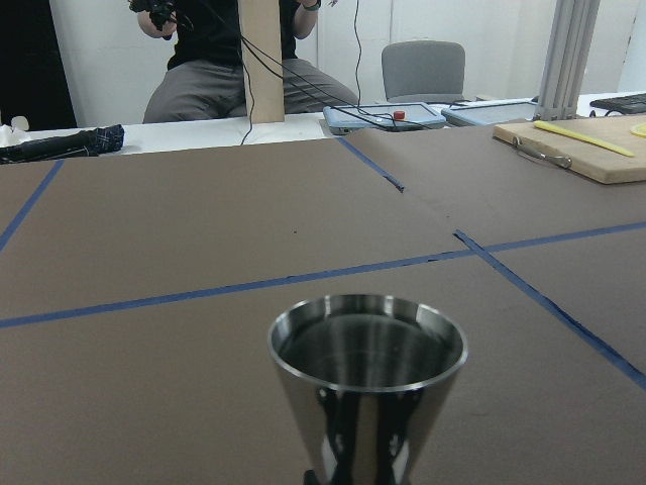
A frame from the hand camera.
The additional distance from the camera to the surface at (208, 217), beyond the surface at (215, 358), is 7 in.
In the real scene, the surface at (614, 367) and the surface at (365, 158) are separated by 17 in, point to point.
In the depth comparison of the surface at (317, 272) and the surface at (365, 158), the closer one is the surface at (317, 272).
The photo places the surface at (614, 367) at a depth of 11 in.
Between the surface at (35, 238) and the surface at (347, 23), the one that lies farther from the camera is the surface at (347, 23).
